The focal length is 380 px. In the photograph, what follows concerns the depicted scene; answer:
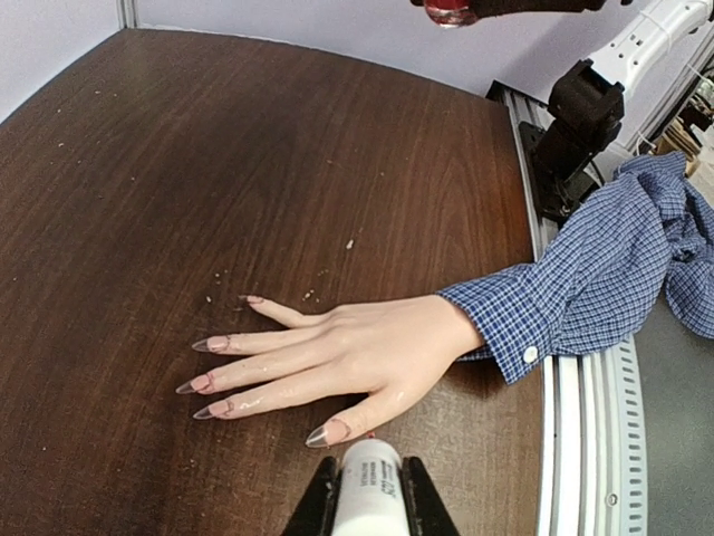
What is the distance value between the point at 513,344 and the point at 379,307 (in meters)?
0.10

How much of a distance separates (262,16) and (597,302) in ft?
2.12

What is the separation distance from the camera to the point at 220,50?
46.8cm

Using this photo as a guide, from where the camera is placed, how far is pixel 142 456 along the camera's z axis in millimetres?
194

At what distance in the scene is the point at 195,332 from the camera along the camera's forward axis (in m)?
0.25

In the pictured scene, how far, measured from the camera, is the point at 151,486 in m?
0.19

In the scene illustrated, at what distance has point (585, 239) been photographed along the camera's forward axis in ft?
1.07

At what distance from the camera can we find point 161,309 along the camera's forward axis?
250 millimetres

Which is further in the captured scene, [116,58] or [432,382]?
[116,58]

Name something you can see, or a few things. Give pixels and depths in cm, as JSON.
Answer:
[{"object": "blue checked sleeve", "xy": [581, 285], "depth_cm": 31.2}]

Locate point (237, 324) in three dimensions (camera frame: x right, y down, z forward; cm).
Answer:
(-9.4, 3.2, 25.9)

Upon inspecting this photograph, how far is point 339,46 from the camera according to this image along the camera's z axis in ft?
1.78

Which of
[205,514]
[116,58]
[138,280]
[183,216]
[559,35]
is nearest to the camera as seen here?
[205,514]

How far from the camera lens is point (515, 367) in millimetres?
249

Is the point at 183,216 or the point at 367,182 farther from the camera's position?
the point at 367,182

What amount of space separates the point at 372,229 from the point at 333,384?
0.16 m

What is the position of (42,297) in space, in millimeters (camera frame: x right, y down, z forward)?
(-264, 15, 227)

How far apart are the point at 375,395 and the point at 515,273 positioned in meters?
0.14
